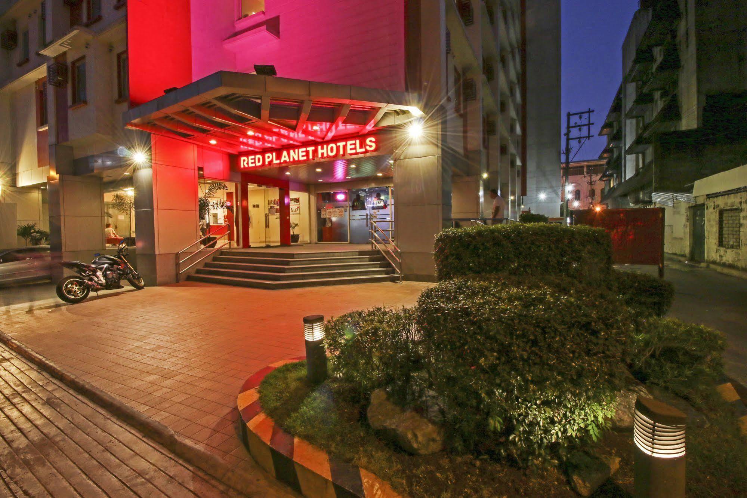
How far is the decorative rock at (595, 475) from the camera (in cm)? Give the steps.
Edge pixels: (568, 467), (618, 467)
Actual span ≈ 32.2 cm
Apparent span = 618 - 568 = 50 px
Focal length ≈ 370 px
Depth = focal length * actual span / apparent span = 370 * 32.2 / 50 = 238.3 cm
